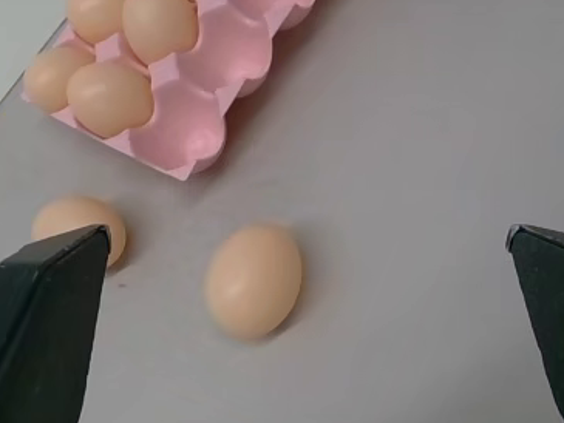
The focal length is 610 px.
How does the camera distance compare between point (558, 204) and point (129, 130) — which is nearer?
point (558, 204)

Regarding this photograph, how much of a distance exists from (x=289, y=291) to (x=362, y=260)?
37mm

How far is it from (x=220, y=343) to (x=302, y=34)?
0.174 m

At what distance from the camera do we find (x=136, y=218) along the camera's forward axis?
1.051 feet

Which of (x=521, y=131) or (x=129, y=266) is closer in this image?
(x=521, y=131)

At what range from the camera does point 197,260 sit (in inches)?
11.65

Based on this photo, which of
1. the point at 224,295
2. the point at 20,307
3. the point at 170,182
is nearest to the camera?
the point at 20,307

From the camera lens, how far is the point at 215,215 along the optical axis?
30.4cm

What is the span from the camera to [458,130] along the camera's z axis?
27.9cm

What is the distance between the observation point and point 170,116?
1.032ft

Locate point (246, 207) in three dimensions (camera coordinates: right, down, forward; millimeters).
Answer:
(-18, -2, 300)

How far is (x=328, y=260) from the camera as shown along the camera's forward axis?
27.3 centimetres

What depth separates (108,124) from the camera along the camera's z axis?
0.310 meters

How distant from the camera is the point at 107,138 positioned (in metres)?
0.317

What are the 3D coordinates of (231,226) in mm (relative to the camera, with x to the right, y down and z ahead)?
(-25, 7, 298)

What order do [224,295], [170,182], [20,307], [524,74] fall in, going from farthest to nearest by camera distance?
[170,182], [524,74], [224,295], [20,307]

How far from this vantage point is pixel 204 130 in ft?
1.022

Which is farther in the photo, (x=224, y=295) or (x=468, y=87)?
(x=468, y=87)

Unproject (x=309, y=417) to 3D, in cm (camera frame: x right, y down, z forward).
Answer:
(1.1, 8.3, 24.5)

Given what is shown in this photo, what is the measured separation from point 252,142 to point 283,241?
7.7 cm

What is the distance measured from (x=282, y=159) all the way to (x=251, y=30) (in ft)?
0.235

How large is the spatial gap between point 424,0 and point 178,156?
0.491ft

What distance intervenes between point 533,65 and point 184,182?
17.7 cm
